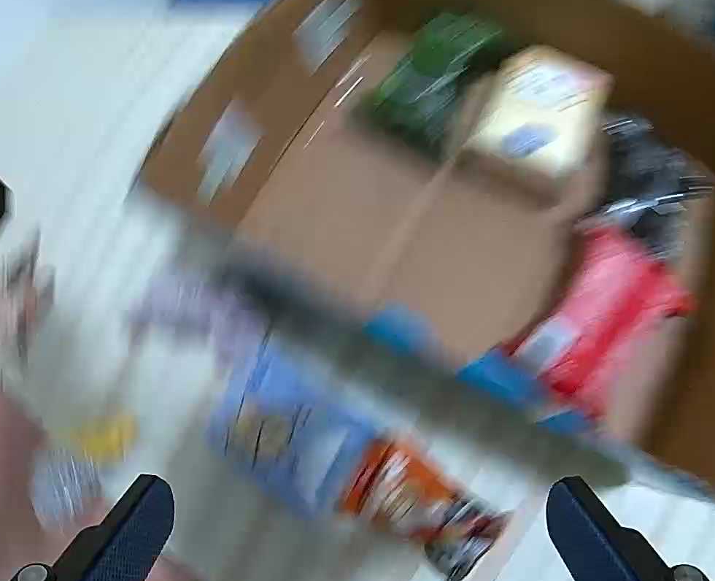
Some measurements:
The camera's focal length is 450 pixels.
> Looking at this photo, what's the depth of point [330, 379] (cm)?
23.8 centimeters
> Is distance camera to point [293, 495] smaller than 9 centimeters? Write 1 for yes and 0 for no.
0
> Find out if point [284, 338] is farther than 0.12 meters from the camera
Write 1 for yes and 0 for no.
1
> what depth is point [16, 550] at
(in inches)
10.2 inches
